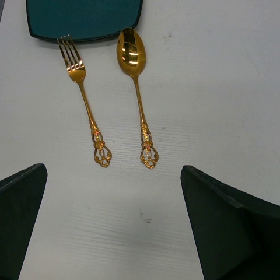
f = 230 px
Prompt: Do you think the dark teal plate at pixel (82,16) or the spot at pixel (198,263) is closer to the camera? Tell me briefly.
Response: The spot at pixel (198,263) is closer to the camera.

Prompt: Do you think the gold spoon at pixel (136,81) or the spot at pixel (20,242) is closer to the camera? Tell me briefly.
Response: The spot at pixel (20,242) is closer to the camera.

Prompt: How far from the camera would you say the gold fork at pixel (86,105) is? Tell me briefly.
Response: 33.6 cm.

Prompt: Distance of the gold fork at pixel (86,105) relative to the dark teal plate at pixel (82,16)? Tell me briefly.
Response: My estimate is 13.6 cm.

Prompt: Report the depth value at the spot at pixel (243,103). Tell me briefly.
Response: The spot at pixel (243,103) sits about 33.0 cm away.

